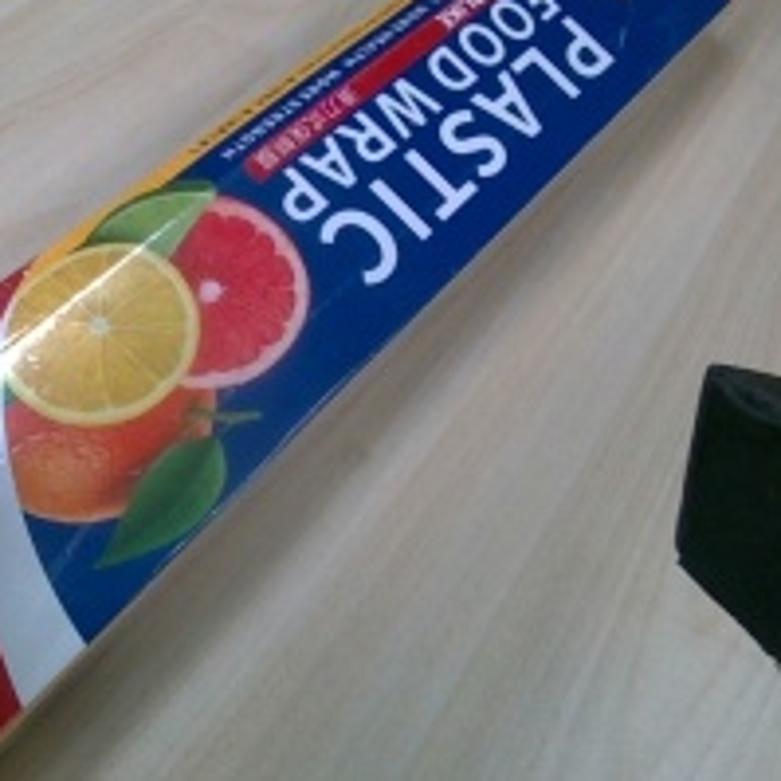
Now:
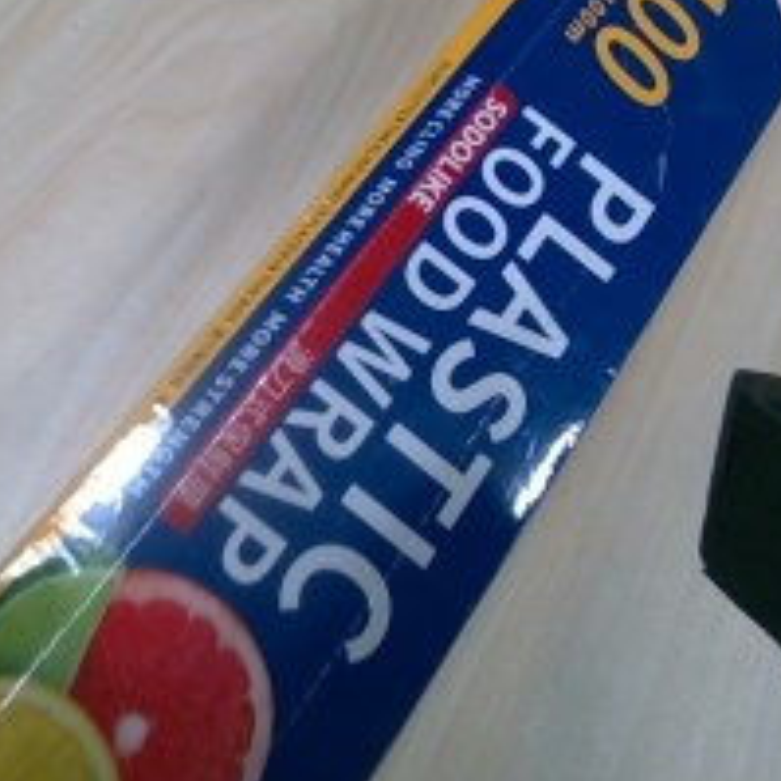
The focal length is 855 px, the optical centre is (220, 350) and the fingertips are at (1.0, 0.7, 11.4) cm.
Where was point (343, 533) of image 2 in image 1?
[368, 206]
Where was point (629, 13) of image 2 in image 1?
out of view
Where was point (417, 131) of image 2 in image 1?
out of view
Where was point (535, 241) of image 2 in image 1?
[524, 62]
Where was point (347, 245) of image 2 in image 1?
[388, 39]
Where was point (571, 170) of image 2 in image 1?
[555, 24]
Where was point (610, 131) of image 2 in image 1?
[587, 6]
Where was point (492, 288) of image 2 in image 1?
[490, 84]
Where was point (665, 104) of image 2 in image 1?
out of view
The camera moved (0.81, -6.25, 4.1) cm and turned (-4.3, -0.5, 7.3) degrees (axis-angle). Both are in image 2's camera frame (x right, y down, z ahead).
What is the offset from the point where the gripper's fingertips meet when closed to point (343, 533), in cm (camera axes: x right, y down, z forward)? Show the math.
Match in image 1: (368, 206)
Lens distortion: small
Without the rotation = (368, 206) rotated by (4.3, 0.5, -7.3) degrees = (354, 120)
Disparity in y = 120 - 533 = -413 px
Pixels from centre = 120 - 350 = -230 px
Depth = (focal length * move down - pixels from centre * move ahead) / disparity = (855 * (-6.25) - (-230) * 4.1) / (-413) = (-5343.75 - (-943)) / (-413) = -4400.75 / (-413) = 10.7 cm
Right of the camera = (x - centre x) * depth / focal length = (343 - 220) * 10.7 / 855 = 1.5 cm
Down from the camera = (y - centre y) * depth / focal length = (533 - 350) * 10.7 / 855 = 2.3 cm
Offset = (right, down, depth) - fingertips = (1.5, 2.3, 10.7) - (1.0, 0.7, 11.4) = (0.5, 1.6, -0.7) cm
Between the fingers? maybe
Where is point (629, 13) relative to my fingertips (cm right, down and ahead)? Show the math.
Match in image 1: out of view, so can't triangulate
Estimated depth ~ 14.3 cm
Right of the camera = (x - centre x) * depth / focal length = (629 - 220) * 14.3 / 855 = 6.8 cm
Down from the camera = (y - centre y) * depth / focal length = (13 - 350) * 14.3 / 855 = -5.6 cm
Offset = (right, down, depth) - fingertips = (6.8, -5.6, 14.3) - (1.0, 0.7, 11.4) = (5.8, -6.3, 2.9) cm
Between the fingers? no
